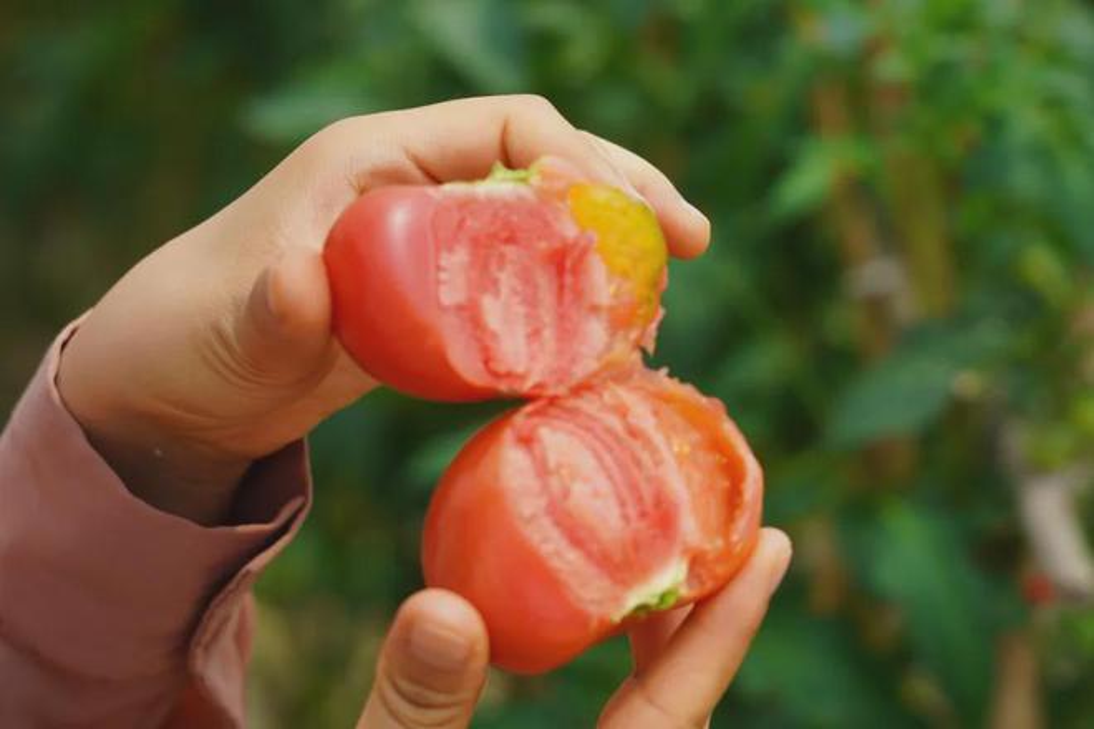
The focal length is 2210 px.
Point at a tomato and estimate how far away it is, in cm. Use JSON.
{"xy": [496, 282], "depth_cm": 43.3}
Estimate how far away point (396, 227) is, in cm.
41.5
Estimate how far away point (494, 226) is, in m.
0.434
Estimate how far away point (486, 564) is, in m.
0.421
